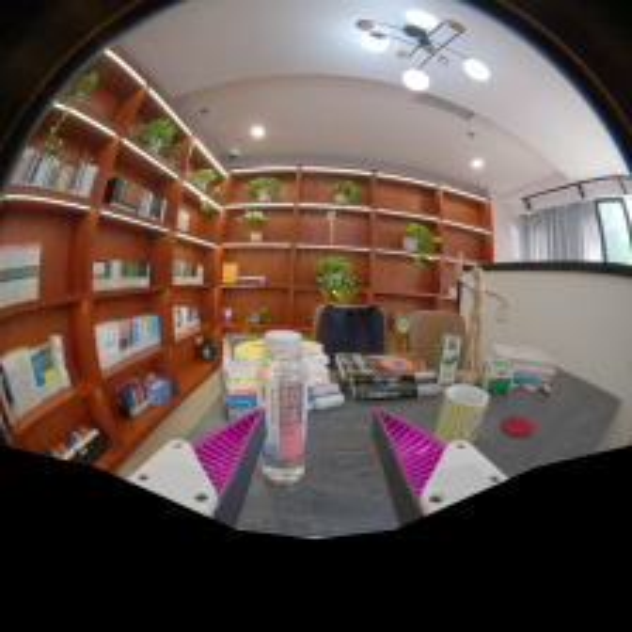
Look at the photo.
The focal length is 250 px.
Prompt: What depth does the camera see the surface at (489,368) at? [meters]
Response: The surface at (489,368) sits about 0.513 meters away.

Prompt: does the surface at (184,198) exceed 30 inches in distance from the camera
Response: Yep.

